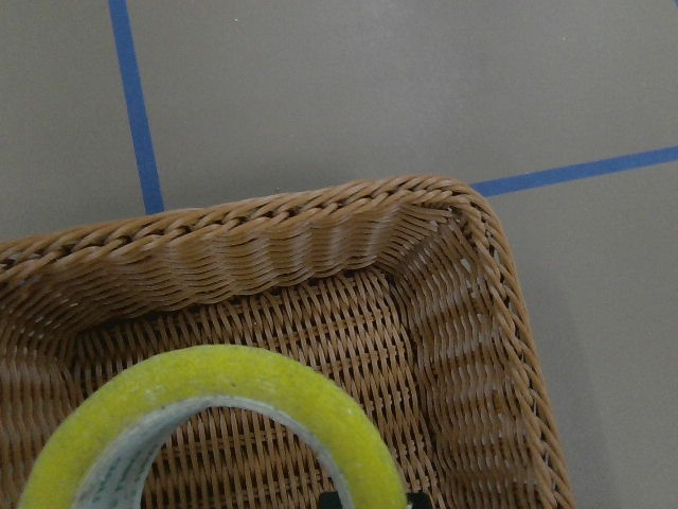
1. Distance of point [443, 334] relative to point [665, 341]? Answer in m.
0.172 m
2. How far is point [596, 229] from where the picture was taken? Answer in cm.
32.7 cm
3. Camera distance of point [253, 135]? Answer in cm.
29.8 cm
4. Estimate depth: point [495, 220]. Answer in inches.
9.4 in
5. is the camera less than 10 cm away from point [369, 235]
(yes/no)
No
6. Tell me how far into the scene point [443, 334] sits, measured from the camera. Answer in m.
0.258 m
